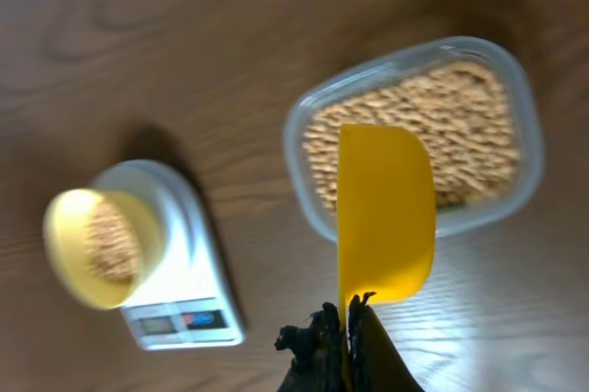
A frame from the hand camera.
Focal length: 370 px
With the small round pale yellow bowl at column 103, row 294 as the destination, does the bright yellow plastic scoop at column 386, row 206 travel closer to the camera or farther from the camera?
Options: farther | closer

farther

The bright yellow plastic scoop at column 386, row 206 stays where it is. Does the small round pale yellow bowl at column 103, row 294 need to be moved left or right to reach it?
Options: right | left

right

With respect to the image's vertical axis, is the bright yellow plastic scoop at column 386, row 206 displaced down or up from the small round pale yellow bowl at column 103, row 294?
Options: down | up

up

